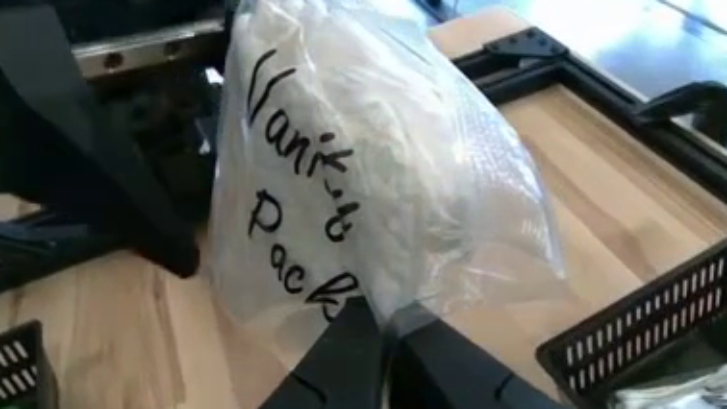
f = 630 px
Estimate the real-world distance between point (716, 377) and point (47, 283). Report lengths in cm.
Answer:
49.1 cm.
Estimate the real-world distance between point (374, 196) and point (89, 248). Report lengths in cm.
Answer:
49.0 cm.
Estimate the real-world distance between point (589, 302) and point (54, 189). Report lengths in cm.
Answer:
34.9 cm.
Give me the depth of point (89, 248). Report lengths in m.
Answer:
0.524 m.
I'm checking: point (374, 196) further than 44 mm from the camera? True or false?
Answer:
True.
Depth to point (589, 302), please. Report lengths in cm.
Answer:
41.7 cm.
